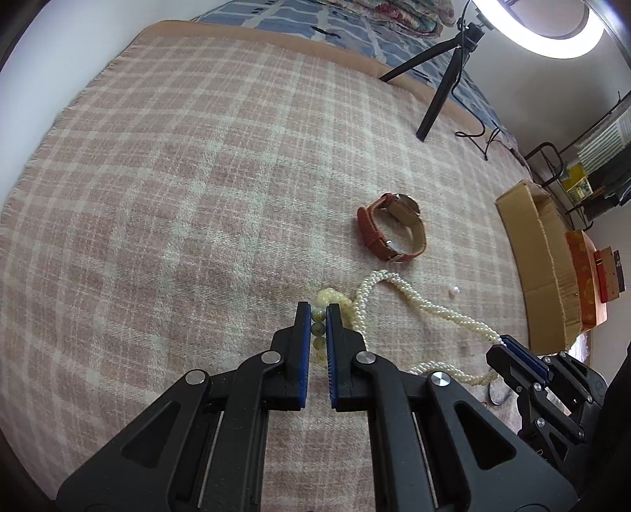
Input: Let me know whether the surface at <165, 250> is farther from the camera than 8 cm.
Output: yep
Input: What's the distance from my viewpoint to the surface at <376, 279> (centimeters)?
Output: 18.4 cm
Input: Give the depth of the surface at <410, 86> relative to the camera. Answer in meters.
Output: 0.351 m
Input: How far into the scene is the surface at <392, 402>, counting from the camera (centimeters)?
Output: 5.5 cm
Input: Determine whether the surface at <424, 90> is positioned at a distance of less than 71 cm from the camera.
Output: yep
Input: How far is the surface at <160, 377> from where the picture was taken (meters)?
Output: 0.113 m
